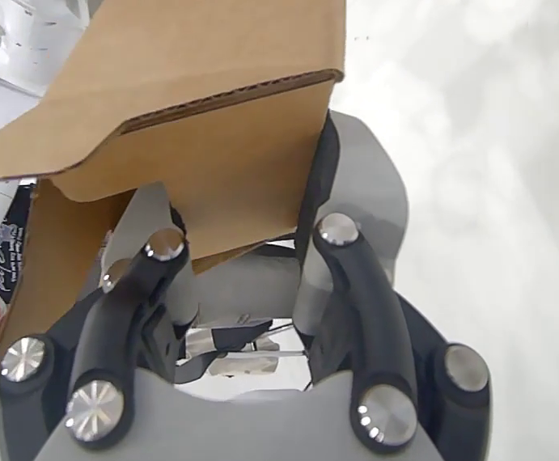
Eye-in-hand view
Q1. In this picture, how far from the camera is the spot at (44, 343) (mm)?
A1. 71

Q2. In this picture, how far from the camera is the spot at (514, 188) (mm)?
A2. 334

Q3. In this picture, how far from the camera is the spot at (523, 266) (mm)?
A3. 341

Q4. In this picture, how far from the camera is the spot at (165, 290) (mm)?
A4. 81

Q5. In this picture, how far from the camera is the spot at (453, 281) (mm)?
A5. 409

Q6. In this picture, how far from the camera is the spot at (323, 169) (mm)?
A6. 98

